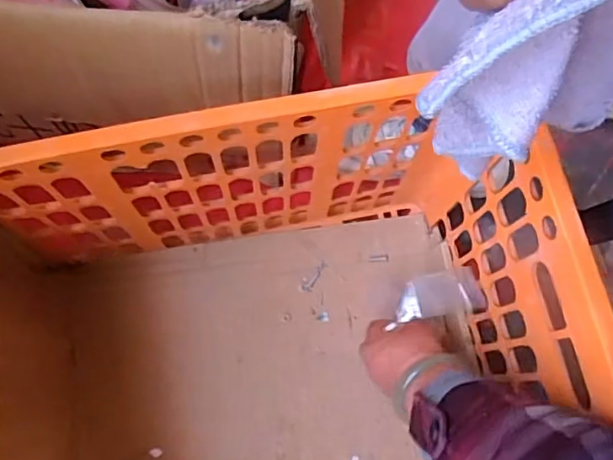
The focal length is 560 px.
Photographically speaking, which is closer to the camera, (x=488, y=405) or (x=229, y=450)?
(x=488, y=405)

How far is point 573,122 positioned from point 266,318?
41.2 centimetres

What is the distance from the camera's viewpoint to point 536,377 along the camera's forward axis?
1.494 feet

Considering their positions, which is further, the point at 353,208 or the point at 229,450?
the point at 353,208

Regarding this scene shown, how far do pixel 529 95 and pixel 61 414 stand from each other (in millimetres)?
531

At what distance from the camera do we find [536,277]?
426mm

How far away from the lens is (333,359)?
0.619 metres

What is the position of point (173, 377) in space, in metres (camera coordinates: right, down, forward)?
(-0.144, 0.159, 0.610)

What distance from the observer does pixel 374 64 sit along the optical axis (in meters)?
0.737

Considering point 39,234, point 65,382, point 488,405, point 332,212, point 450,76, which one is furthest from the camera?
point 332,212

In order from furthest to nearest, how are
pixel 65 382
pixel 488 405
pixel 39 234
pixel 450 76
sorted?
pixel 65 382, pixel 39 234, pixel 488 405, pixel 450 76

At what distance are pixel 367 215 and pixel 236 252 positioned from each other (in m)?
0.158

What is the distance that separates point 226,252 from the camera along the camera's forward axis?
640 millimetres

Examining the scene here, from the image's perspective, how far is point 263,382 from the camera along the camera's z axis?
2.015 ft

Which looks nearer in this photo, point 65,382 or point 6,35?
point 6,35

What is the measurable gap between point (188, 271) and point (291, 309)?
0.407 feet

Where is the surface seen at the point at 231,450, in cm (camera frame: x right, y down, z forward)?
(-7.9, 23.2, 59.5)

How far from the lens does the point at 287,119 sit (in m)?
0.401

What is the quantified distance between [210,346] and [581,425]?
39.7 cm

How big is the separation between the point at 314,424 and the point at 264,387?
0.217 ft

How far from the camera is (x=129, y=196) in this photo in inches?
18.47

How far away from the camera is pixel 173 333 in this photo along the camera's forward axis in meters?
0.622

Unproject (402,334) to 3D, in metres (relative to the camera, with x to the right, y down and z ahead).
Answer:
(0.091, 0.099, 0.537)
